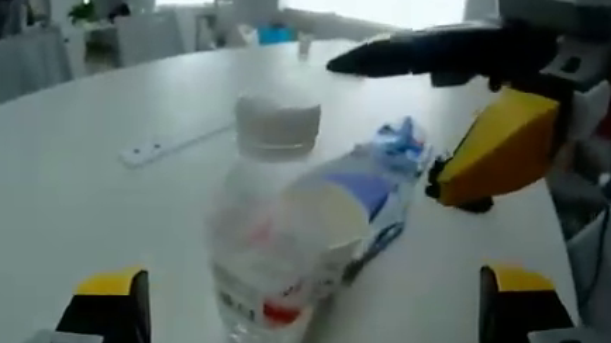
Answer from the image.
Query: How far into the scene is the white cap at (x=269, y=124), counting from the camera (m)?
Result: Looks like 0.105 m.
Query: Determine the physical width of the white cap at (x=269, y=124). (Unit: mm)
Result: 17 mm
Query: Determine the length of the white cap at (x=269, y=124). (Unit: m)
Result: 0.031 m.
